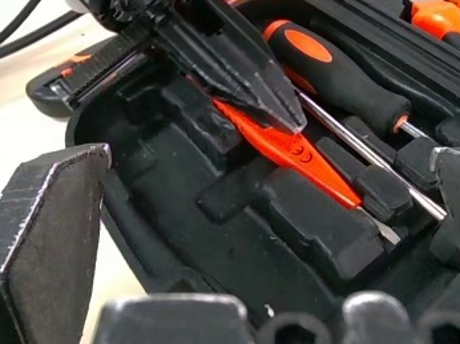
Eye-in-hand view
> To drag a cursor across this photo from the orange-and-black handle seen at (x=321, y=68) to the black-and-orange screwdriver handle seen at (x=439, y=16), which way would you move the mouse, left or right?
right
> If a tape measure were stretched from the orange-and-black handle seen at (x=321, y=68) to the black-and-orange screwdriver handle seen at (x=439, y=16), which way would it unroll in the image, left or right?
right
